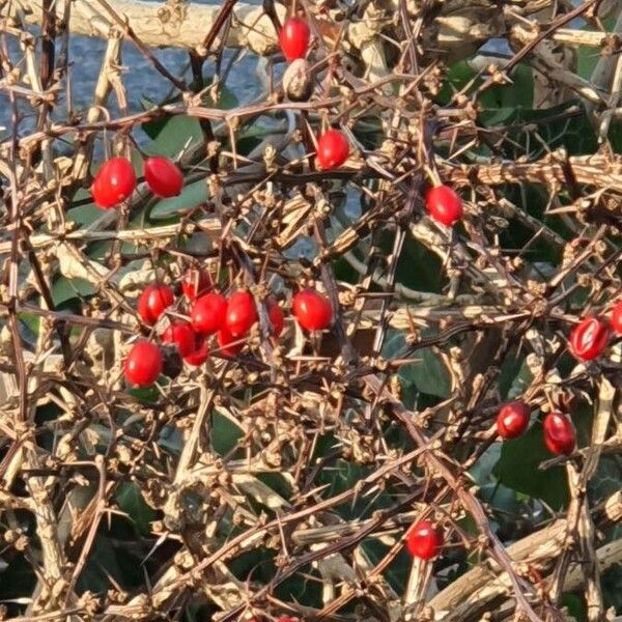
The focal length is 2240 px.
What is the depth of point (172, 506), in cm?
44.0
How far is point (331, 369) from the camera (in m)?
0.396
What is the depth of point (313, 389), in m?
0.405
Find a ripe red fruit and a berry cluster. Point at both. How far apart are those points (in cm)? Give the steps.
Ripe red fruit: at (113, 182), depth ~ 38.3 cm
Berry cluster: at (211, 323), depth ~ 37.5 cm
Offset in the image plane ~ 3.0 cm
Depth offset = 38.3 - 37.5 = 0.8 cm
Straight-line distance = sqrt(offset in the image plane**2 + depth offset**2) = sqrt(3.0**2 + 0.8**2) = 3.1 cm
